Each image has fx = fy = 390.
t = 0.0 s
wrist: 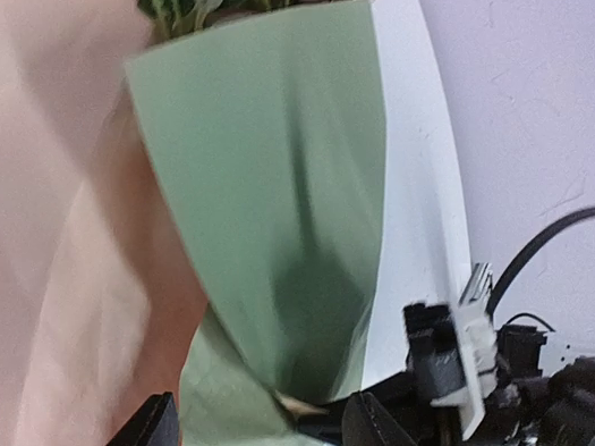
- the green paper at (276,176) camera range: 20 cm
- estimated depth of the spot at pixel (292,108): 20 cm
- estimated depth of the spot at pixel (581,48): 45 cm
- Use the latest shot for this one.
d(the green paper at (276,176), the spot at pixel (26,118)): 13 cm
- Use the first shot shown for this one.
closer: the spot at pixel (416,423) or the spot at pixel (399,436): the spot at pixel (399,436)
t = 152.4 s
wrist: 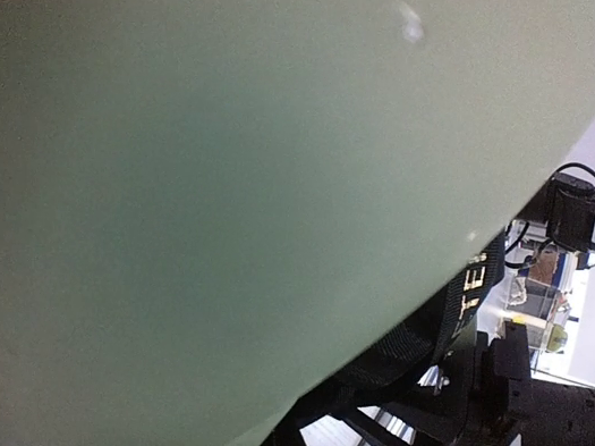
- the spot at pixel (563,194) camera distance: 41 cm
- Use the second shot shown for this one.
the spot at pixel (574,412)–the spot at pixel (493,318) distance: 63 cm
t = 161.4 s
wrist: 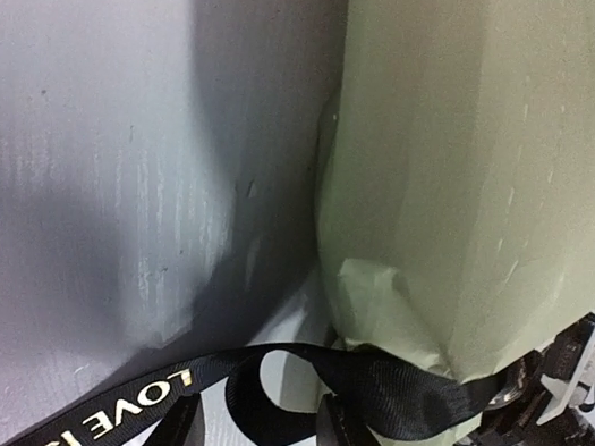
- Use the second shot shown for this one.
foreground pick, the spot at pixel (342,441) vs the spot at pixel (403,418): the spot at pixel (403,418)
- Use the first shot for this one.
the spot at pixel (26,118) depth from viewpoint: 14 cm
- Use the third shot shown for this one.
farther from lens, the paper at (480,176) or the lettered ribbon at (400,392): the lettered ribbon
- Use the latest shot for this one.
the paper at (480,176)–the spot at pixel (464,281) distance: 2 cm
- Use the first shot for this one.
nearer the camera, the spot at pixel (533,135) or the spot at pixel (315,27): the spot at pixel (315,27)
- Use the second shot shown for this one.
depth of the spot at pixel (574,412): 15 cm
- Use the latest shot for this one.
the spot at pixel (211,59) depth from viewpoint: 8 cm
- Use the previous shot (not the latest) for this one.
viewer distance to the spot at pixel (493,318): 72 cm
